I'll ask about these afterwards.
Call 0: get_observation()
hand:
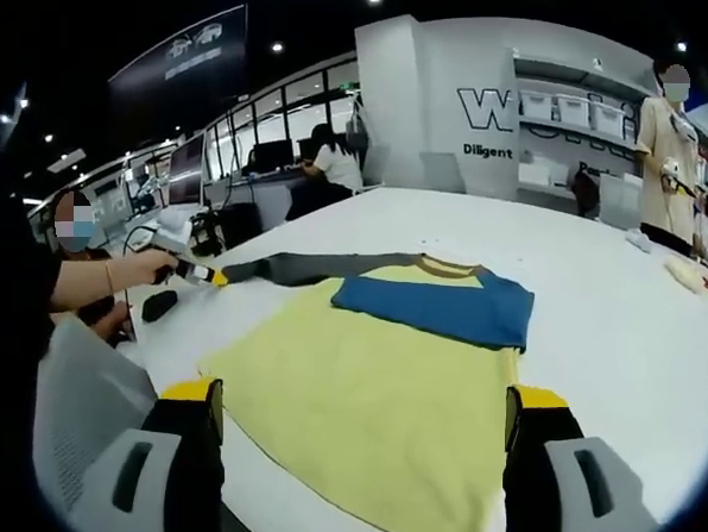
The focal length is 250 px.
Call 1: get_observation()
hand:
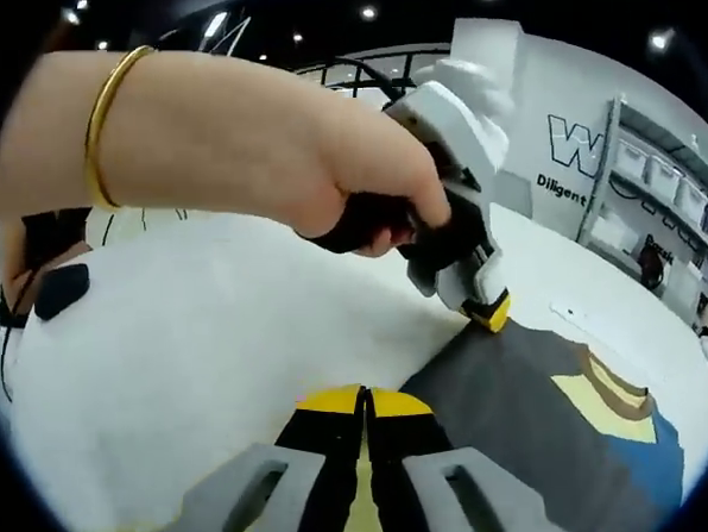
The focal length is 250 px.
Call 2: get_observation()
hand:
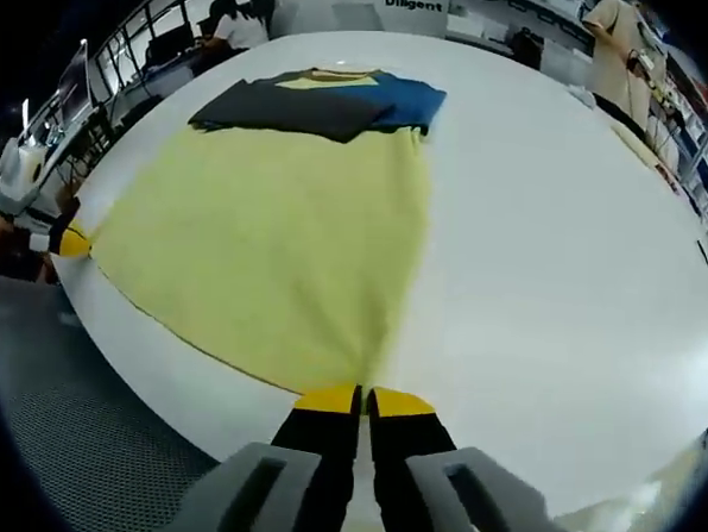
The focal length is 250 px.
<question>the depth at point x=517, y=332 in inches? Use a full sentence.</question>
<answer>In this image, the depth of point x=517, y=332 is roughly 5.0 inches.</answer>
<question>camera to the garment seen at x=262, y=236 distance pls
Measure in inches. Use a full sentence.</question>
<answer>The distance from the camera to the garment seen at x=262, y=236 is 6.3 inches.</answer>
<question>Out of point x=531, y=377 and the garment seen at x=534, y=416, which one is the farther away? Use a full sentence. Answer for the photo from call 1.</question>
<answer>Of point x=531, y=377 and the garment seen at x=534, y=416, the one with the larger depth is point x=531, y=377.</answer>
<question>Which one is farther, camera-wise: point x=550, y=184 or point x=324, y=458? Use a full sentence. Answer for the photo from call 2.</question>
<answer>For point x=550, y=184 versus point x=324, y=458, the deeper object is point x=550, y=184.</answer>
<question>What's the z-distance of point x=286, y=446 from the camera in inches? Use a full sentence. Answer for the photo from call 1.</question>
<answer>The distance from the camera to point x=286, y=446 is 2.4 inches.</answer>
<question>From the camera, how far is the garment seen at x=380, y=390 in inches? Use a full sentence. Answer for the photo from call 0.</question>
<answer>The distance from the camera to the garment seen at x=380, y=390 is 9.4 inches.</answer>
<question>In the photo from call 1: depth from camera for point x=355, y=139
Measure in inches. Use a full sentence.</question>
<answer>The z-distance from the camera to point x=355, y=139 is 3.0 inches.</answer>
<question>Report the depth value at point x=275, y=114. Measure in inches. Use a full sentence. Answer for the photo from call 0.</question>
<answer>In camera coordinates, point x=275, y=114 has a depth of 155.4 inches.</answer>
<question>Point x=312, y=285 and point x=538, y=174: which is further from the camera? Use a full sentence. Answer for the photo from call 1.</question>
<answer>Of point x=312, y=285 and point x=538, y=174, the one with the larger depth is point x=538, y=174.</answer>
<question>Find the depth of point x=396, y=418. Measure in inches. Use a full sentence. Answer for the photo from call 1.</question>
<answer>From where the picture was taken, point x=396, y=418 is about 3.1 inches away.</answer>
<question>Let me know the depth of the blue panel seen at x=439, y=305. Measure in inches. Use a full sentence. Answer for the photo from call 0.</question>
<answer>From the lens, the blue panel seen at x=439, y=305 is about 13.7 inches away.</answer>
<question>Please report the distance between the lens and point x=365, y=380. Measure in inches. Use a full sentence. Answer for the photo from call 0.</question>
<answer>Point x=365, y=380 lies at roughly 10.0 inches from the camera.</answer>
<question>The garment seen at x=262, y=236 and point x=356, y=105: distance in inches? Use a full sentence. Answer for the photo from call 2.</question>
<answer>From the garment seen at x=262, y=236 to point x=356, y=105 it is 7.8 inches.</answer>
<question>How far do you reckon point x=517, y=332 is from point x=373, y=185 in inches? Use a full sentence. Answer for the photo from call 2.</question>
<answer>The real-world distance between point x=517, y=332 and point x=373, y=185 is approximately 5.7 inches.</answer>
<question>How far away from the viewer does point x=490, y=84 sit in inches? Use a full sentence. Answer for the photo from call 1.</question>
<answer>Point x=490, y=84 is at a depth of 3.6 inches.</answer>
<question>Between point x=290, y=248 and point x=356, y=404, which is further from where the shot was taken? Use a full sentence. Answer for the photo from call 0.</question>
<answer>Of point x=356, y=404 and point x=290, y=248, the camera is farther from point x=290, y=248.</answer>
